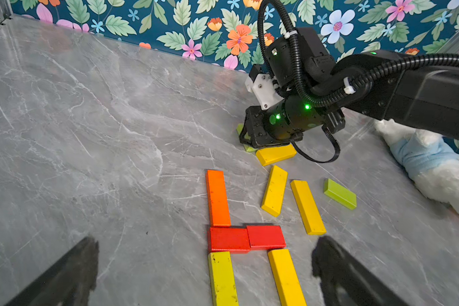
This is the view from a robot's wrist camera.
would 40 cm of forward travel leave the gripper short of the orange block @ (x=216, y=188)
No.
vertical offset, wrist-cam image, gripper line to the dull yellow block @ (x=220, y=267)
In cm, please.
Go 20.9 cm down.
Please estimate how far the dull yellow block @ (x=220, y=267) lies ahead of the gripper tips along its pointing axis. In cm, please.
Roughly 12.0 cm ahead of the tips.
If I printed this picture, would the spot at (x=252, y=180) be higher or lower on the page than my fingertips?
In the picture, the spot at (x=252, y=180) appears higher than the fingertips.
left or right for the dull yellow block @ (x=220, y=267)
Hmm, right.
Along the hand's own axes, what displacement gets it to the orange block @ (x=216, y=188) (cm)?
Measured from the fingertips in the gripper frame, the orange block @ (x=216, y=188) lies 0.9 cm to the right, 17.3 cm down and 22.1 cm forward.
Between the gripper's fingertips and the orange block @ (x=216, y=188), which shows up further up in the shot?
The orange block @ (x=216, y=188) is further up in the shot.
